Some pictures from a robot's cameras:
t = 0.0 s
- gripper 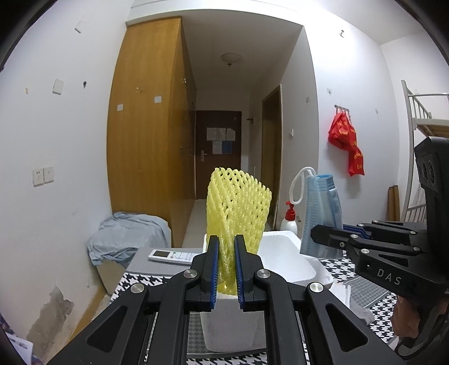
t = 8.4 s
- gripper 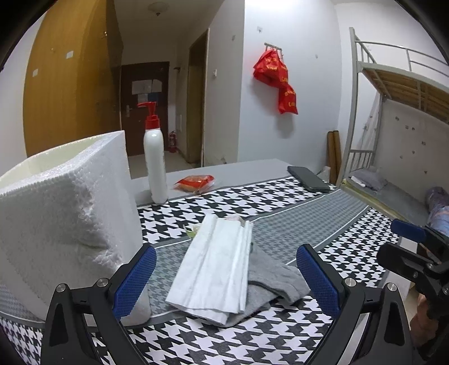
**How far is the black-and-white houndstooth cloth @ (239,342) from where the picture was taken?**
12.0 cm

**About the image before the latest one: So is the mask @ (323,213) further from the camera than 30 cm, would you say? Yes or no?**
No

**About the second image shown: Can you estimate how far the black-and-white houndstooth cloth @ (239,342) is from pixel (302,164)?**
200.4 cm

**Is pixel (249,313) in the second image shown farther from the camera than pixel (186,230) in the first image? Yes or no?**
No

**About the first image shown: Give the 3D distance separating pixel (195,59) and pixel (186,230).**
263.0 cm

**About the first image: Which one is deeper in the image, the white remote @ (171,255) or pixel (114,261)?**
Pixel (114,261)

